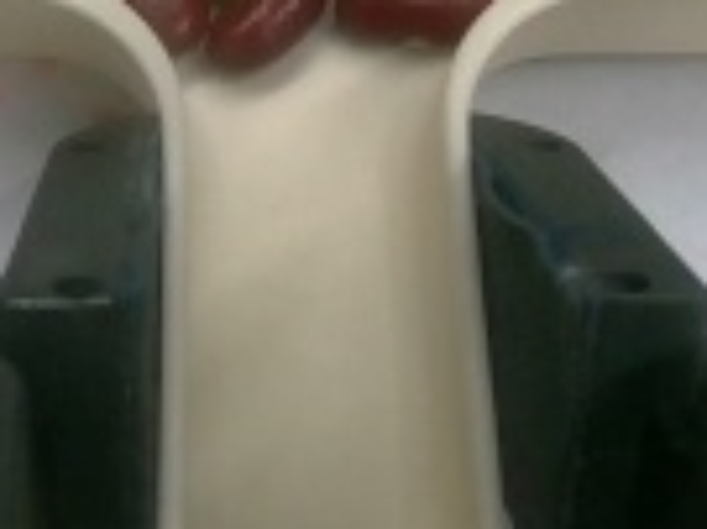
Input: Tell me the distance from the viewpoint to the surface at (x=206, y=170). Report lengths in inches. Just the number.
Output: 4.1
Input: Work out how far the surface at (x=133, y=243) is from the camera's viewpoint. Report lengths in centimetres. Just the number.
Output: 7.5
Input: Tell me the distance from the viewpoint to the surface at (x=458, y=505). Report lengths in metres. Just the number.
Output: 0.097
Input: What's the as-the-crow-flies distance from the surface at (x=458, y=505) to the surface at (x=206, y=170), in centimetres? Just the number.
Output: 3.8
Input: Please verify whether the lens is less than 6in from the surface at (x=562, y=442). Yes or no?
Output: Yes.
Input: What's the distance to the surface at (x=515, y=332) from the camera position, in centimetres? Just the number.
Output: 8.1
